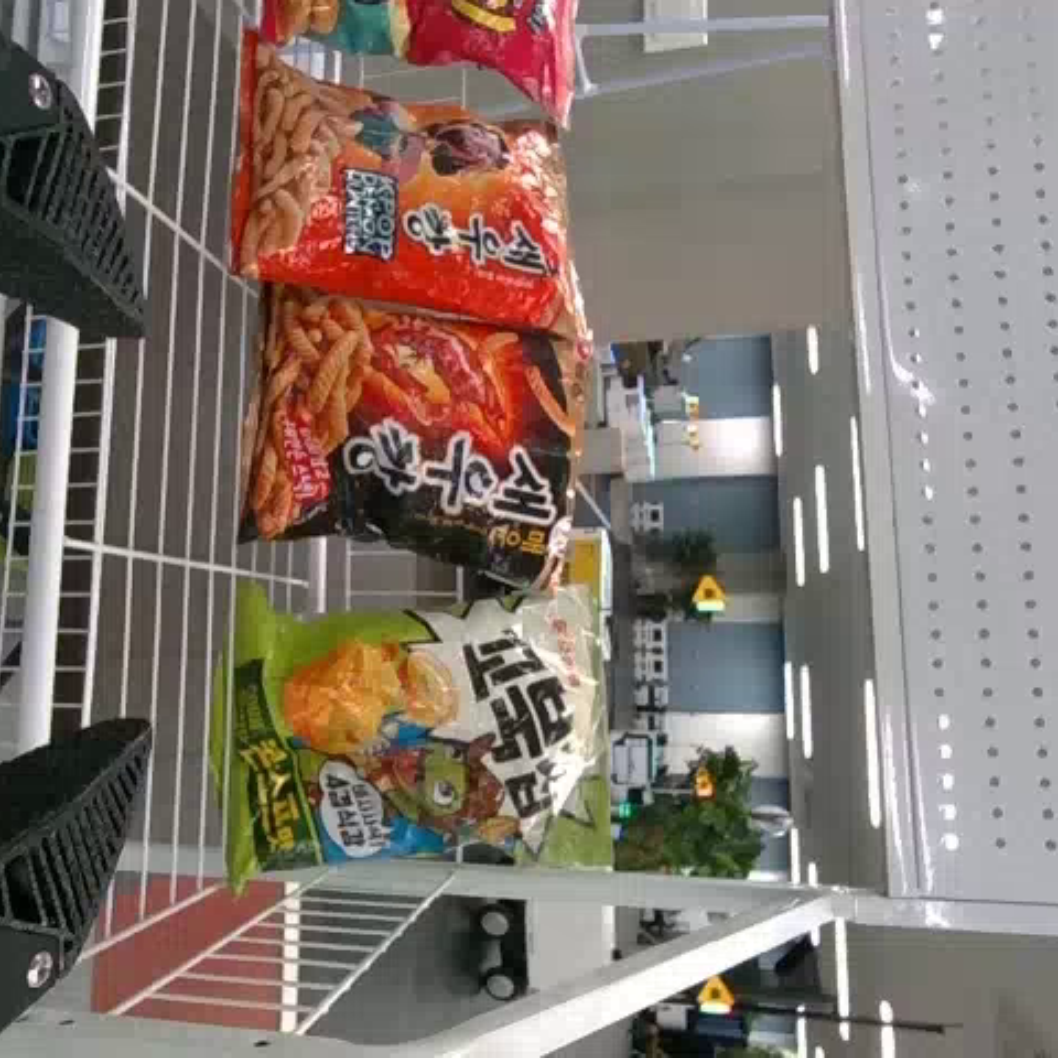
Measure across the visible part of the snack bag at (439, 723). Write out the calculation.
Real size ≈ 22.5 cm
Endpoints: (213, 737), (602, 714)
Size in the image = √((602 - 213)² + (737 - 714)²) = 390 px
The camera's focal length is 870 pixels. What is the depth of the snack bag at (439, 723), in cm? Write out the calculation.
Depth = focal length × real size / size in the image = 870 × 22.5 / 390 = 50.2 cm
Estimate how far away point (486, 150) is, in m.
0.523
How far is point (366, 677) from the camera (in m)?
0.479
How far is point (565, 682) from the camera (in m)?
0.514
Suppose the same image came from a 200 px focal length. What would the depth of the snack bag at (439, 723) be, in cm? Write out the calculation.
Depth = focal length × real size / size in the image = 200 × 22.5 / 390 = 11.5 cm
